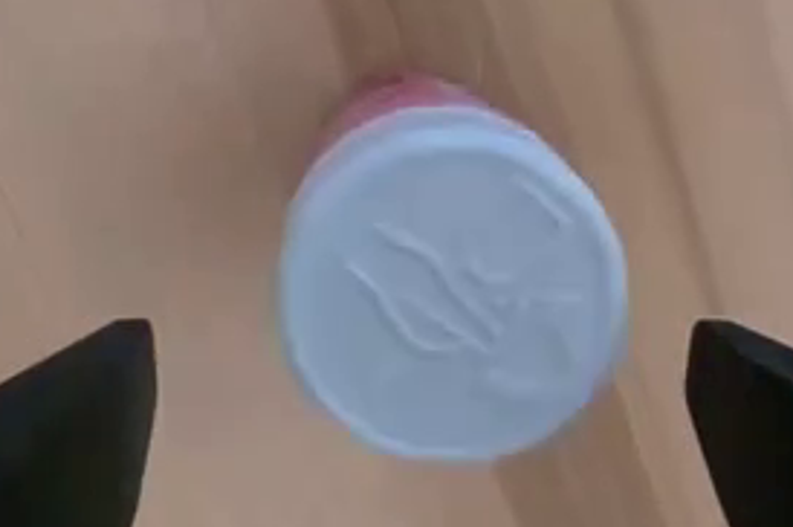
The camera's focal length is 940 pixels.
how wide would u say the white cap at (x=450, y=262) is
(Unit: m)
I'd estimate 0.037 m.
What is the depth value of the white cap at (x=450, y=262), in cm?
The camera is 9.9 cm from the white cap at (x=450, y=262).
